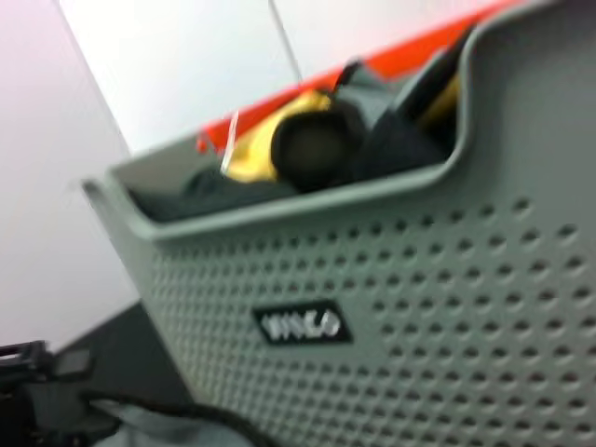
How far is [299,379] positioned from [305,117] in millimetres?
128

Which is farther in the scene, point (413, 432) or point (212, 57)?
point (212, 57)

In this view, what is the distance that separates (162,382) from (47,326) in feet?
0.758

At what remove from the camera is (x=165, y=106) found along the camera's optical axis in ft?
2.456

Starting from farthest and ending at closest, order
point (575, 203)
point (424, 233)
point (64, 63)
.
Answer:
1. point (64, 63)
2. point (424, 233)
3. point (575, 203)

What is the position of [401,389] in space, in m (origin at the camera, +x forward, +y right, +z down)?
(0.236, 0.040, 0.068)

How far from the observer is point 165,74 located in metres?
0.721

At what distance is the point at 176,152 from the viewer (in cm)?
43.9

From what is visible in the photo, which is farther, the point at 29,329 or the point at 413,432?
the point at 29,329

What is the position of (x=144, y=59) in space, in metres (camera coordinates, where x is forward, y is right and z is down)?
(0.731, -0.206, -0.214)

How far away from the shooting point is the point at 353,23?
539mm

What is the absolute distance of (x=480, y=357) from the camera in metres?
0.207

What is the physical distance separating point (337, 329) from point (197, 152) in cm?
25.4

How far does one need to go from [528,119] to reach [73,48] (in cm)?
76.9

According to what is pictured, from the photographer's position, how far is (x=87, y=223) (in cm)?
78.3

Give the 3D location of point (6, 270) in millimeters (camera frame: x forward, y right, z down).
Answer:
(710, -371, 57)

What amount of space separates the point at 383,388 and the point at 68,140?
67.0 centimetres

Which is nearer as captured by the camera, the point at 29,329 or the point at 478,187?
the point at 478,187

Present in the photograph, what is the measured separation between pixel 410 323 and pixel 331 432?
3.40 inches

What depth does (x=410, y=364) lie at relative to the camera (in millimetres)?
228

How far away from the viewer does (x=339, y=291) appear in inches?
9.28

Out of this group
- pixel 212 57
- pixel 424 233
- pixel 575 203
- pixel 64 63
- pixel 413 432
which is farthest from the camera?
pixel 64 63

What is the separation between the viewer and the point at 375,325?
231mm
